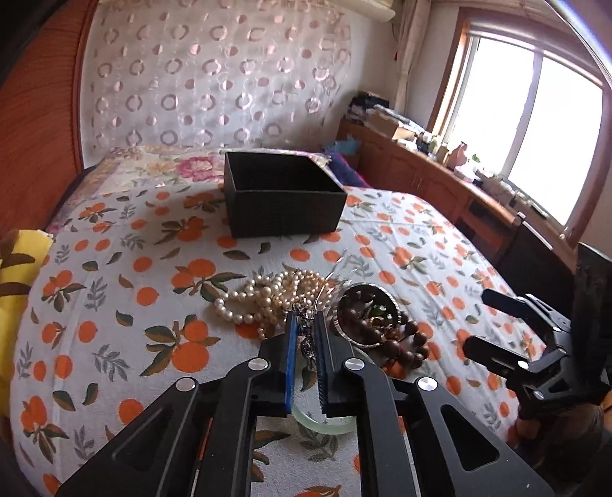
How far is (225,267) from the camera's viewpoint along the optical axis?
0.698 ft

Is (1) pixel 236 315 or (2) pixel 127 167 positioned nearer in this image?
(1) pixel 236 315

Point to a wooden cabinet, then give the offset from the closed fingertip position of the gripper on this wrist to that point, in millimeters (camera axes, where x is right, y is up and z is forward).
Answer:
(440, 183), offset (847, 517, 1127)

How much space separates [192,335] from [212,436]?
12.8 centimetres

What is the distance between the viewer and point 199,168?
0.972 metres

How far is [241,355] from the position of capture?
15.4 centimetres

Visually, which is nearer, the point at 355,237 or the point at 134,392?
the point at 134,392

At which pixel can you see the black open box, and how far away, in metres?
(279, 198), 0.228 metres

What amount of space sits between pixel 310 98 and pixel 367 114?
536mm

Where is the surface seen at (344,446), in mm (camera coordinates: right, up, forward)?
(25, -122, 117)

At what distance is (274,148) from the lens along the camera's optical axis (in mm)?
2014

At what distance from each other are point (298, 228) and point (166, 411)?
0.232 metres

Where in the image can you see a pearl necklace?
(267,298)

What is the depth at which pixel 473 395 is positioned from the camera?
154 mm

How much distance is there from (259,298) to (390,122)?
6.164ft

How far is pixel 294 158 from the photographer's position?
328mm

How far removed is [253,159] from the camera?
30.5cm

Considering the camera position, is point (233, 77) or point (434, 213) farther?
point (233, 77)

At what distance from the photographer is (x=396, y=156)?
60.89 inches

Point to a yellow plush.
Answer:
[15, 267]

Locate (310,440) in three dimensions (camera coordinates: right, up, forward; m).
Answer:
(0.003, -0.115, 0.118)
